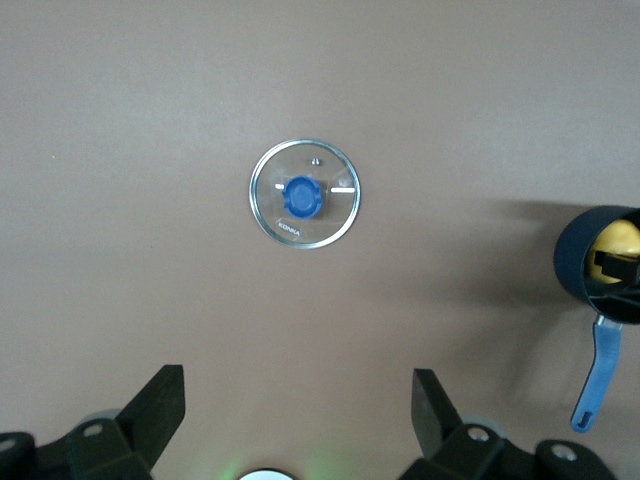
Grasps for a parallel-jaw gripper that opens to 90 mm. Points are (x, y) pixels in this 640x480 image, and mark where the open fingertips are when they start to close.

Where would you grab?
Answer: [[285, 175], [321, 216]]

